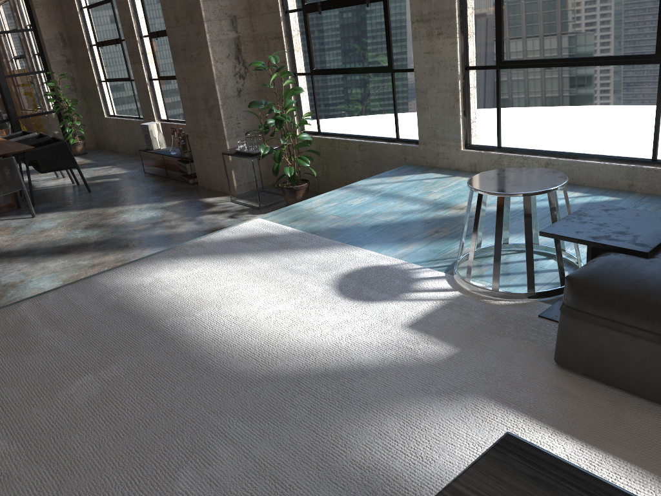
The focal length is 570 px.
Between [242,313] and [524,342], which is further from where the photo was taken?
[242,313]

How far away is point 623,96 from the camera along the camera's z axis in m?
3.69

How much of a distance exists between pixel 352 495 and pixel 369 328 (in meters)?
0.94

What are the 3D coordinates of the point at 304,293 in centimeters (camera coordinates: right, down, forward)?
(-13, 23, 291)

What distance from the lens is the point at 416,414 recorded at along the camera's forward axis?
6.29 feet

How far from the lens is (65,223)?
646 cm

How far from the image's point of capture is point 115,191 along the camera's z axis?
7.64 meters

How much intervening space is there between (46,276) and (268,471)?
3.92 metres

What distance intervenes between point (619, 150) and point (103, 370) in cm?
342

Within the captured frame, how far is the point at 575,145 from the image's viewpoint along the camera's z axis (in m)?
4.04

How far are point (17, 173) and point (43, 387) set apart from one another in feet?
17.2

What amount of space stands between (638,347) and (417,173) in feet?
10.5

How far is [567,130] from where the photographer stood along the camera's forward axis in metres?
4.05

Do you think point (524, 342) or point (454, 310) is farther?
point (454, 310)

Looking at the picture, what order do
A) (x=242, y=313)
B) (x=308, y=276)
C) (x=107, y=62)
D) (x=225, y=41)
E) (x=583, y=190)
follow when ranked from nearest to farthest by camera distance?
1. (x=242, y=313)
2. (x=308, y=276)
3. (x=583, y=190)
4. (x=225, y=41)
5. (x=107, y=62)

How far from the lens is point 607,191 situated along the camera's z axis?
12.6 ft

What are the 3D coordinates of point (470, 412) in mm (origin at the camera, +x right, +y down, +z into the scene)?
(464, 545, 1899)

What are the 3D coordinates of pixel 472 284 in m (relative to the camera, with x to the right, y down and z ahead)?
(0.67, 0.17, 2.70)

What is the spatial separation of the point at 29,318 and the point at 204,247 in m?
1.12

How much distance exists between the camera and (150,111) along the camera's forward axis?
9.14 meters

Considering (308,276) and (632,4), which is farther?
(632,4)

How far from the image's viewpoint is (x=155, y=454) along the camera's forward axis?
1.89m

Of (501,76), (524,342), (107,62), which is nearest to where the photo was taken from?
(524,342)
